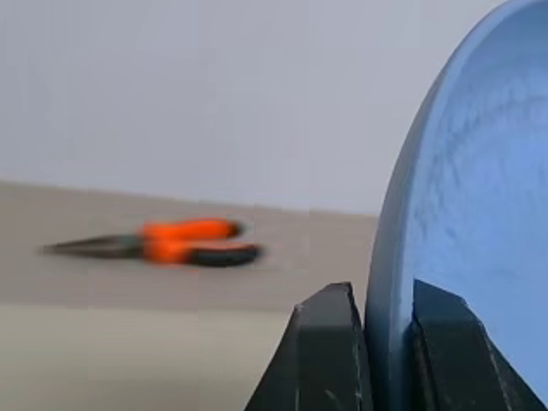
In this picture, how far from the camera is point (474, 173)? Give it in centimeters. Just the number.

14.0

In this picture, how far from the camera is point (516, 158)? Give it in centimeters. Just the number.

15.0

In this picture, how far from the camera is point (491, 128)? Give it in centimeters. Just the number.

14.5

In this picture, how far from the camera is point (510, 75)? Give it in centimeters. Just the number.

14.9

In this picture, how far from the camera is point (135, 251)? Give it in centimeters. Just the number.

51.4

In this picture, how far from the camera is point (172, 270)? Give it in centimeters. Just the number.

51.0

